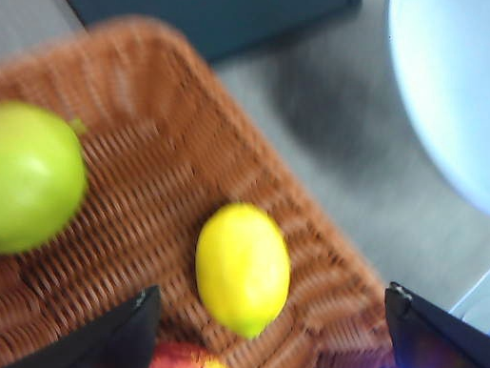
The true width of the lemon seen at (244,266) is 5.7 centimetres.
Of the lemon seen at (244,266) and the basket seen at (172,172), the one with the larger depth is the basket.
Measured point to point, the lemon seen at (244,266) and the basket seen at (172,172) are 10.7 centimetres apart.
